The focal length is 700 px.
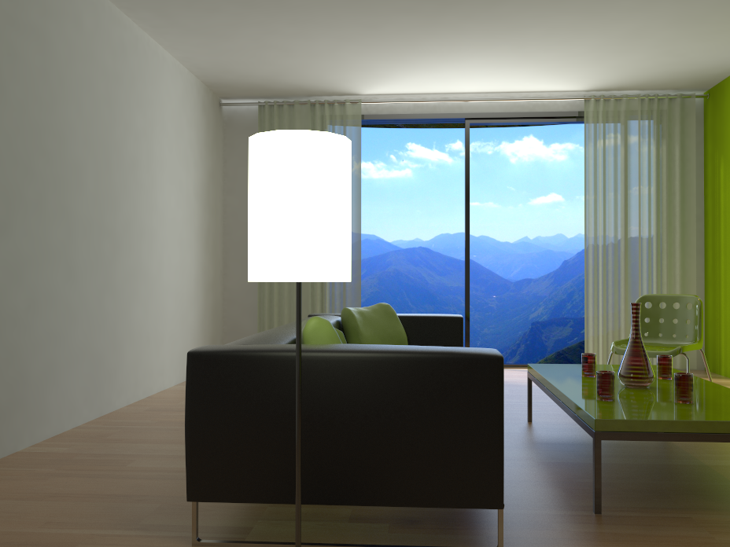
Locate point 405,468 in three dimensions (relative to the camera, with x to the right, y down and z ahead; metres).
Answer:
(0.13, 0.61, 2.17)

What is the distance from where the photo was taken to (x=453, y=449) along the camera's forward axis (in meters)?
2.15

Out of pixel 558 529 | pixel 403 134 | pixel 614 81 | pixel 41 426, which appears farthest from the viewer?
pixel 403 134

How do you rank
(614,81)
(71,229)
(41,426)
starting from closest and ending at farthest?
(41,426) → (71,229) → (614,81)

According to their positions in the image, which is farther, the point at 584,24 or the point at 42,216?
the point at 584,24

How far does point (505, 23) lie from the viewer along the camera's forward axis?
190 inches

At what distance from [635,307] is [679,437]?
35.2 inches

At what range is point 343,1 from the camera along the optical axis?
4471 mm

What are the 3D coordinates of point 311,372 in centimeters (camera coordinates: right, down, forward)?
(-17, 31, 219)

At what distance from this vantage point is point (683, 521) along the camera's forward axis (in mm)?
2449

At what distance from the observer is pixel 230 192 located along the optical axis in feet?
22.9

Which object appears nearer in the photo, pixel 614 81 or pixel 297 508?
pixel 297 508

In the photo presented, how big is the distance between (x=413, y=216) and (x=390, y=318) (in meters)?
8.74

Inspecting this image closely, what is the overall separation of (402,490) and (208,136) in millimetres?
5012

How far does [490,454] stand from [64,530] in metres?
1.46

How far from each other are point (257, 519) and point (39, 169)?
2.28 m

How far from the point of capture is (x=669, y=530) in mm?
2366

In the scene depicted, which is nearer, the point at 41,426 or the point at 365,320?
the point at 41,426

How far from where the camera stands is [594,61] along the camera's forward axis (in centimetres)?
566

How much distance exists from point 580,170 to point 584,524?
10.9m

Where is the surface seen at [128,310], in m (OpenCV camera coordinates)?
(-1.61, 0.25, 4.77)

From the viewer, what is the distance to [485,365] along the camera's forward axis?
2152mm

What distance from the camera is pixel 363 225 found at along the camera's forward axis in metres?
12.9
